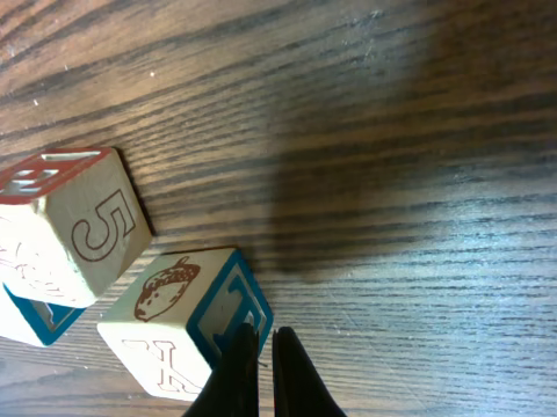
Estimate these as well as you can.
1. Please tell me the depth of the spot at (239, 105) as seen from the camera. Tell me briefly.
The distance between the lens and the spot at (239, 105) is 8.2 cm.
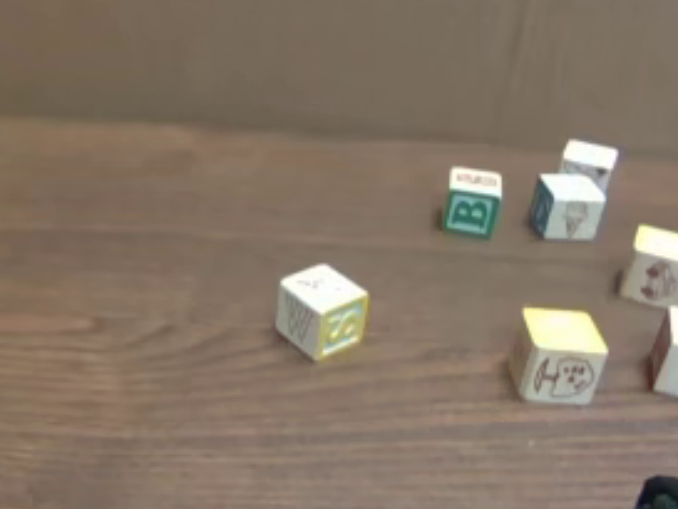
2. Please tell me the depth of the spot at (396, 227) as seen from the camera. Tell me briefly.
The distance between the lens and the spot at (396, 227) is 50.8 cm.
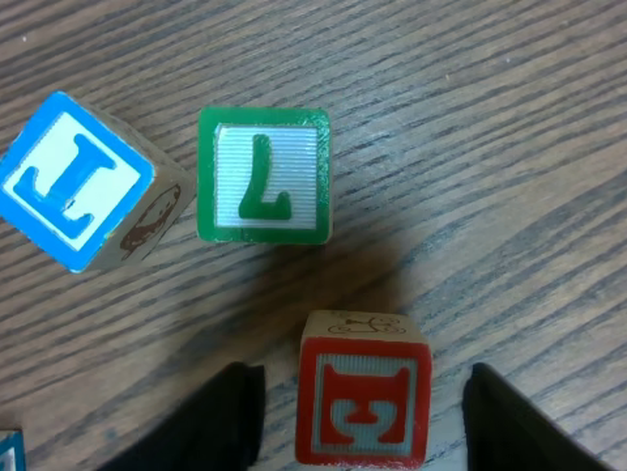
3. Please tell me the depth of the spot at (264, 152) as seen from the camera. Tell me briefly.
The distance between the lens and the spot at (264, 152) is 9.5 cm.
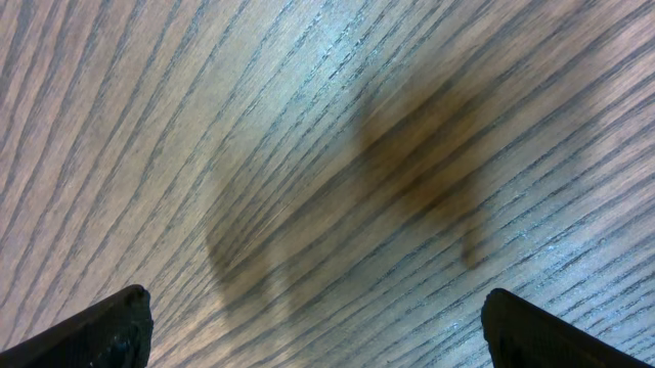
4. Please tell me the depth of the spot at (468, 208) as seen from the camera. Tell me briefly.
The distance between the lens and the spot at (468, 208) is 10.4 cm.
